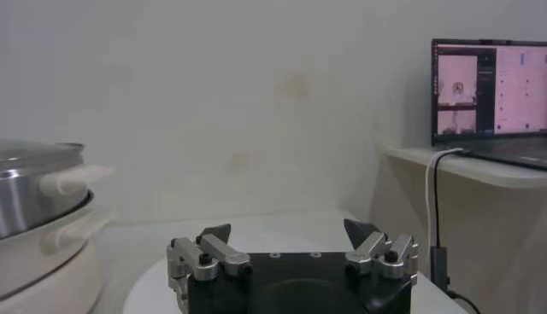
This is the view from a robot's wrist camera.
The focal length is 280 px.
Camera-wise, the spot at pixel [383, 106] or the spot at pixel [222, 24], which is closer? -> the spot at pixel [222, 24]
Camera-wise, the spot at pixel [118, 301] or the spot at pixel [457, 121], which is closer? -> the spot at pixel [118, 301]
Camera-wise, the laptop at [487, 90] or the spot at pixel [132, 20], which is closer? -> the spot at pixel [132, 20]
